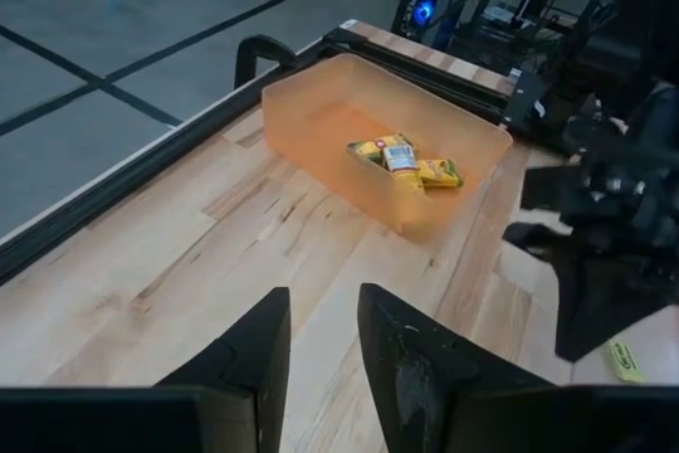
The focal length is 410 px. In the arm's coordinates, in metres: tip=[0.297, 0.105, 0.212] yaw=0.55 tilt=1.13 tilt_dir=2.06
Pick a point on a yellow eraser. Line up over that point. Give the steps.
Yellow eraser: at (624, 364)
Where the gripper would land: below the picture
Gap right in the picture ~ 0.322 m
Gap up in the picture ~ 0.109 m
Picture right, in the arm's axes = (cos(yaw), sin(yaw)) = (cos(0.55), sin(0.55)) = (0.853, 0.523)
Picture up, in the arm's axes = (-sin(yaw), cos(yaw)) = (-0.523, 0.853)
Move = gap right * picture right + gap up * picture up = 0.322 * (0.853, 0.523) + 0.109 * (-0.523, 0.853) = (0.218, 0.261) m
Goal = tip + move = (0.297, 0.105) + (0.218, 0.261) = (0.515, 0.366) m
Distance to move = sqrt(0.218**2 + 0.261**2) = 0.340 m
Already lined up (within 0.02 m)? 0.340 >= 0.02, so no
